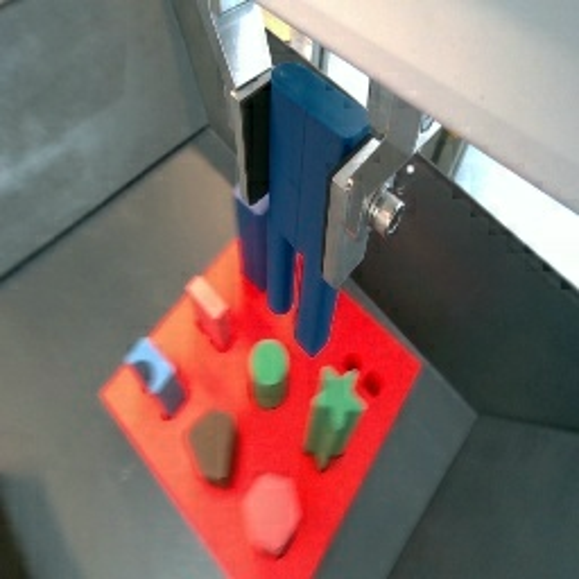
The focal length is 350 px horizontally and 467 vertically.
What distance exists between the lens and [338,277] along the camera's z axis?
134mm

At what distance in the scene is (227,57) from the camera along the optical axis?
124 mm

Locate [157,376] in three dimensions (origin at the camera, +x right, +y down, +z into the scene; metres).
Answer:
(-0.106, 0.055, 0.298)

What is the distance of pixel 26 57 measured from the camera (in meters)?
0.445

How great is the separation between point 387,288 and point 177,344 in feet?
0.810

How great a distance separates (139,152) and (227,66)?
448 millimetres

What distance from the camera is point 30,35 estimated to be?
1.460 ft

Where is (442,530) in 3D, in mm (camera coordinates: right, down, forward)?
(149, 169, 328)

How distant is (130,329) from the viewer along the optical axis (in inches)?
16.73

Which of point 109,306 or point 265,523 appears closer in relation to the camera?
point 265,523

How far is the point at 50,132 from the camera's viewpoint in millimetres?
463

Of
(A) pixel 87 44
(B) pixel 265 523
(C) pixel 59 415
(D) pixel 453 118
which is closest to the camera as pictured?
(D) pixel 453 118

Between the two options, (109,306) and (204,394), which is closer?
(204,394)

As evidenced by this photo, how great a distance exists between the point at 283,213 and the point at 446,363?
31.9 centimetres

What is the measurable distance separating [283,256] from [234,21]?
81mm

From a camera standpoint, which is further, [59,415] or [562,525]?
[59,415]

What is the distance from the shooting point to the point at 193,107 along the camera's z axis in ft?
1.823

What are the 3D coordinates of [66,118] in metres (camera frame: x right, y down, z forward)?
(-0.291, -0.173, 0.471)

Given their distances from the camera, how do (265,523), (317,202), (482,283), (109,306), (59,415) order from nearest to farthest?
(317,202) → (265,523) → (482,283) → (59,415) → (109,306)

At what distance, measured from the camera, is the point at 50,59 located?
1.502ft

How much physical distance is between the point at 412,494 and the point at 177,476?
0.234m

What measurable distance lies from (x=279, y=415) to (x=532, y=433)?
0.811 feet

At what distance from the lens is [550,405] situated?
1.087ft
